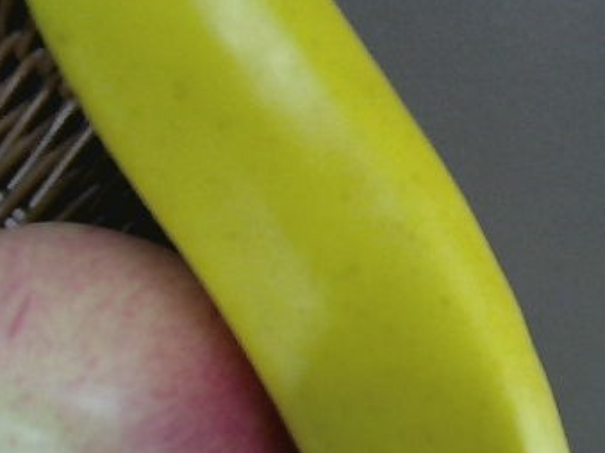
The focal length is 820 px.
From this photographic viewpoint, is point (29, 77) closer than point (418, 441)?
No

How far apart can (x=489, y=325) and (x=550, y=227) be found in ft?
0.252

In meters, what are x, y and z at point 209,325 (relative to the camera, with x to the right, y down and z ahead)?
(-0.015, 0.016, 0.134)

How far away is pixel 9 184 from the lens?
0.194 metres

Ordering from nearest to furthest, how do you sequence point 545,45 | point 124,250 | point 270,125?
point 270,125, point 124,250, point 545,45

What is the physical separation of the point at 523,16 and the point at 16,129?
114mm

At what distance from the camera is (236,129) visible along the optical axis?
0.114 m

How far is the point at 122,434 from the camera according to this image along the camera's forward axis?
123 mm

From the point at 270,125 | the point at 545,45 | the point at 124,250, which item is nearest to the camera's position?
the point at 270,125

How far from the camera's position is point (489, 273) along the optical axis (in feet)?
0.404

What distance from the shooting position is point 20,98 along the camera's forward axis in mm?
189

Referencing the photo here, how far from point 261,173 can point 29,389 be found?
0.150 ft

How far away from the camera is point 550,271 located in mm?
190

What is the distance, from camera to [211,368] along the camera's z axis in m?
0.130

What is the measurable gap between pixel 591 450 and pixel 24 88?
6.20 inches

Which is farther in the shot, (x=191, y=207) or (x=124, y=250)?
(x=124, y=250)

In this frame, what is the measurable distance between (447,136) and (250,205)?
83mm

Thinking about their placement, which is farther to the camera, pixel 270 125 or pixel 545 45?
pixel 545 45

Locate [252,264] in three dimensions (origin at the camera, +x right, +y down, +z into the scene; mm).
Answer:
(-7, 5, 118)

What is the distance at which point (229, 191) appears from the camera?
11.7 centimetres

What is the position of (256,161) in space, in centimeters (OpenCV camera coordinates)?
(-0.6, -0.9, 11.5)

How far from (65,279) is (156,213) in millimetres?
19

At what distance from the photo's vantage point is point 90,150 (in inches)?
7.43
